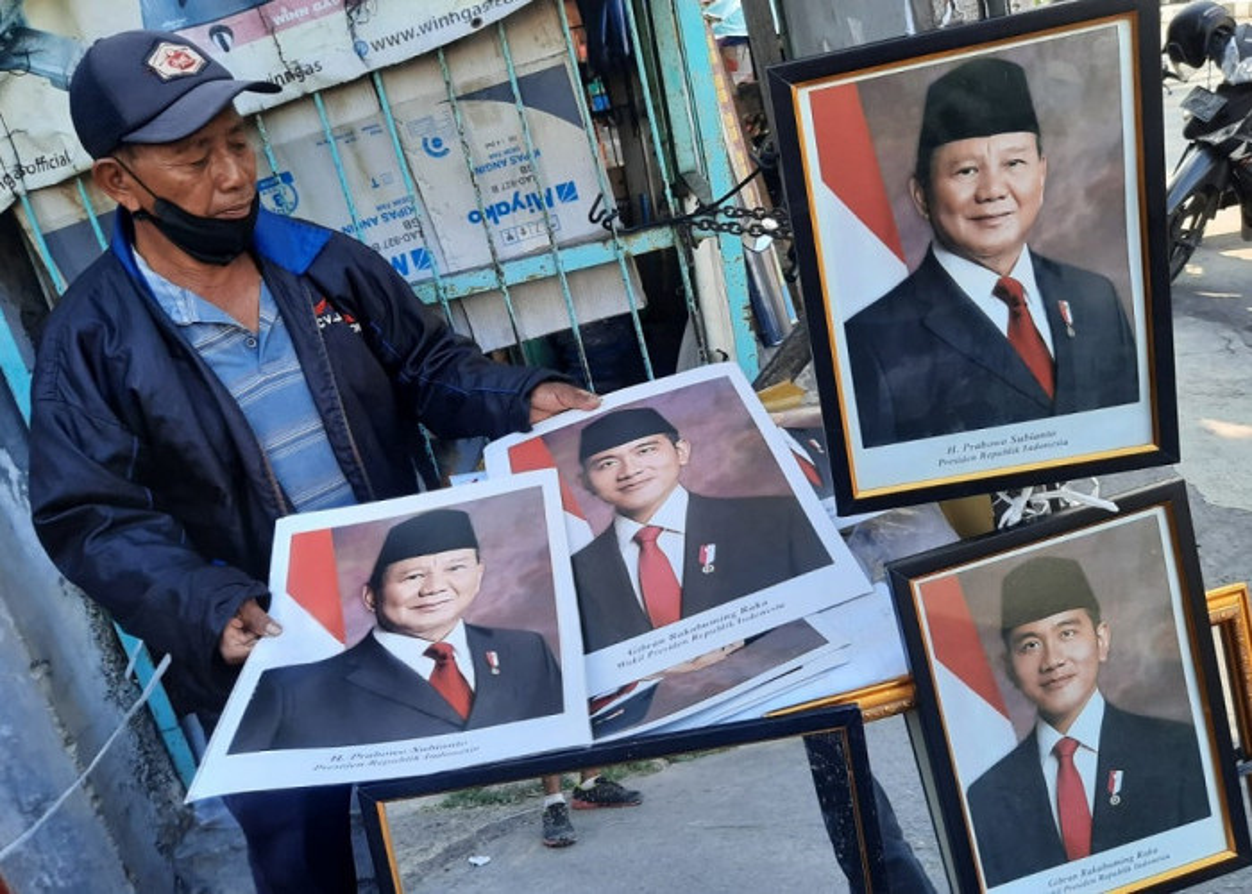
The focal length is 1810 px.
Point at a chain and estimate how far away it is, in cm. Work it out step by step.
Position in the image: (709, 217)
Opposite edges: (587, 217), (789, 219)
Apparent size = √((789 - 587)² + (219 - 217)²) = 202 px
Real size ≈ 29.0 cm
Depth = focal length × real size / apparent size = 1810 × 29.0 / 202 = 259.9 cm
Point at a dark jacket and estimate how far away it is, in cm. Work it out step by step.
Position in the image: (199, 455)
Opposite edges: (45, 544), (431, 315)
Apparent size = √((431 - 45)² + (544 - 315)²) = 449 px
Real size ≈ 52.4 cm
Depth = focal length × real size / apparent size = 1810 × 52.4 / 449 = 211.2 cm
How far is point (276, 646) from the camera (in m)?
1.86
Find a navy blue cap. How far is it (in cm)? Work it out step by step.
Position in the image: (149, 90)
Opposite edges: (70, 101), (279, 86)
Apparent size = √((279 - 70)² + (101 - 86)²) = 210 px
Real size ≈ 23.7 cm
Depth = focal length × real size / apparent size = 1810 × 23.7 / 210 = 204.3 cm
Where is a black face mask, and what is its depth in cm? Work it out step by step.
Position in the image: (199, 227)
Opposite edges: (115, 160), (251, 244)
Apparent size = √((251 - 115)² + (244 - 160)²) = 160 px
Real size ≈ 18.6 cm
Depth = focal length × real size / apparent size = 1810 × 18.6 / 160 = 210.4 cm
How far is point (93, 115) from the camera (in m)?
2.06
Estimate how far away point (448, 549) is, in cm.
186.5
